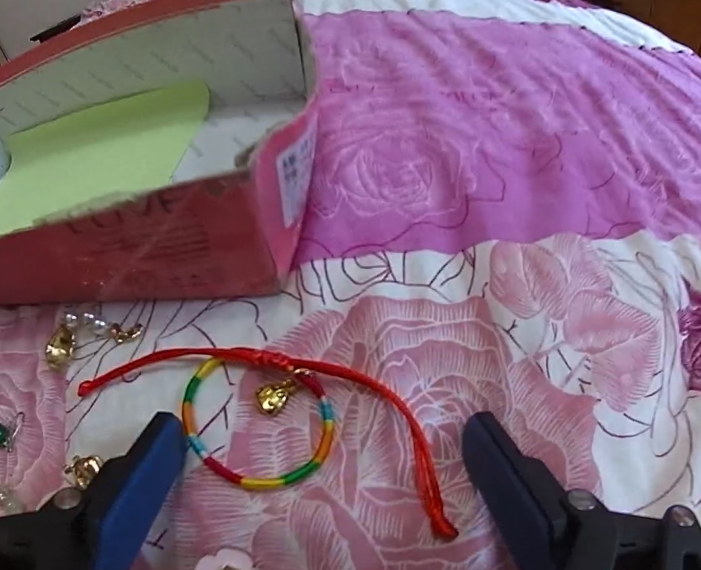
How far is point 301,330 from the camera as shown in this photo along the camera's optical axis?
0.129 metres

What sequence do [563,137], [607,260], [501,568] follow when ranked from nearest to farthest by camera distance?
1. [501,568]
2. [607,260]
3. [563,137]

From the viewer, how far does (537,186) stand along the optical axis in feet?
0.560

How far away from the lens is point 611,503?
0.280ft

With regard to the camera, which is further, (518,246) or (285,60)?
(285,60)

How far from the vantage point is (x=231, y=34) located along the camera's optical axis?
197mm

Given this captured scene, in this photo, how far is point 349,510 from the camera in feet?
0.297

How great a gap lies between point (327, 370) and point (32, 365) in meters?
0.126

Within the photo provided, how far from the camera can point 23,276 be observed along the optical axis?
0.117 metres

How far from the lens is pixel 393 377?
0.116 meters

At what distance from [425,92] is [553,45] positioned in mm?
247

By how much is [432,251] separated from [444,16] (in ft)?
1.374

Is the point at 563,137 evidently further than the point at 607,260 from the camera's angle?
Yes

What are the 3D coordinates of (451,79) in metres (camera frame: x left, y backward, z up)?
(-0.071, -0.244, 0.140)

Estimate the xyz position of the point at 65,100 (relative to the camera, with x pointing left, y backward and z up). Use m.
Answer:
(0.201, -0.215, 0.139)

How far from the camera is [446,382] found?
11.4 cm

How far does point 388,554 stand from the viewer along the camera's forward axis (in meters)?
0.083

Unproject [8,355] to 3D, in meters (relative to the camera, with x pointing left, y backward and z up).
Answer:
(0.152, -0.129, -0.029)

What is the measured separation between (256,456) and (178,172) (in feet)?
0.509

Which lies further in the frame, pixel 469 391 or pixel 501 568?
pixel 469 391

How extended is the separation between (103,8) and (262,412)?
60.28 inches

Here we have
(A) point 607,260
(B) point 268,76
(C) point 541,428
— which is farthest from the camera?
(B) point 268,76

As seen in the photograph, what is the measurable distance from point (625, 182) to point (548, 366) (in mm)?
136
